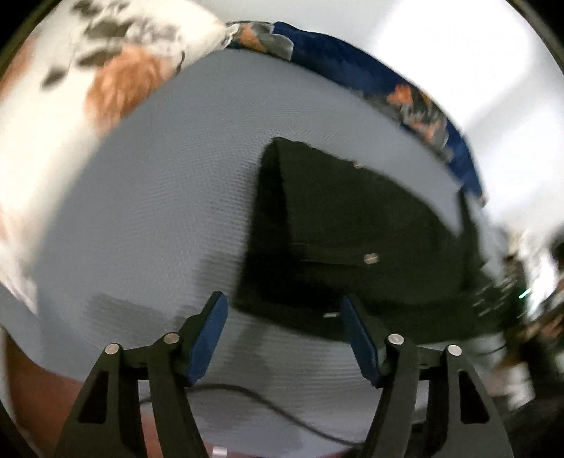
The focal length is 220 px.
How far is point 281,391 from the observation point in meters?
0.162

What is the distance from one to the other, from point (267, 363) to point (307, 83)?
0.487 meters

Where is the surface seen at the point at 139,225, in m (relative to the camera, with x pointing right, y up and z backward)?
(-0.139, 0.011, -0.178)

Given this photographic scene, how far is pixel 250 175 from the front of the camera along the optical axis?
24.2 cm

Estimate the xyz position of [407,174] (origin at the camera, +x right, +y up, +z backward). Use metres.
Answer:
(0.256, 0.126, -0.376)

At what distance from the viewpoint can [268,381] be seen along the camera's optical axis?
16.2 centimetres

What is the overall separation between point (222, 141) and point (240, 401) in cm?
28.6

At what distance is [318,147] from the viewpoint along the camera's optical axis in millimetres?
302

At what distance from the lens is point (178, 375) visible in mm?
57

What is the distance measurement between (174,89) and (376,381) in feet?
1.315

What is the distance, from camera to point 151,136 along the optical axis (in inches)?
8.46

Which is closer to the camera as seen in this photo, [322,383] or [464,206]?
[322,383]

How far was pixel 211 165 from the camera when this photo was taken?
0.231 meters

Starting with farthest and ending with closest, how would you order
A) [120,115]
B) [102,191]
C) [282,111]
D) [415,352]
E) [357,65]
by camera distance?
[357,65], [282,111], [120,115], [102,191], [415,352]

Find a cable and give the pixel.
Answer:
(275, 407)

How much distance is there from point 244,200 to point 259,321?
12.5cm

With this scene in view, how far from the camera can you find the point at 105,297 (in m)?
0.141

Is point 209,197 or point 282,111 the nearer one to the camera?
point 209,197
